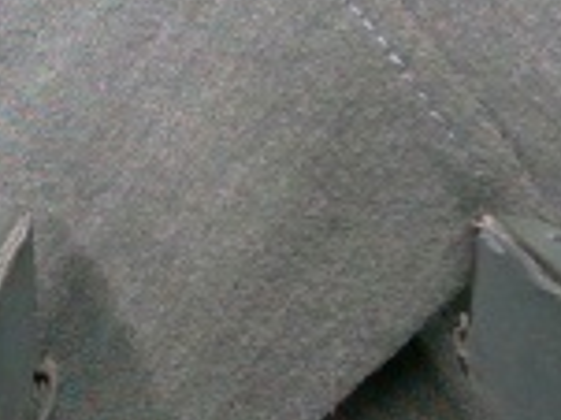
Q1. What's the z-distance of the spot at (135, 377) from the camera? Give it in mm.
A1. 106 mm.

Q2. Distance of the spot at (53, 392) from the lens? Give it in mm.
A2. Around 105 mm.

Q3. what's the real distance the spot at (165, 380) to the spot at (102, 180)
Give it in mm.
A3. It comes to 32 mm.

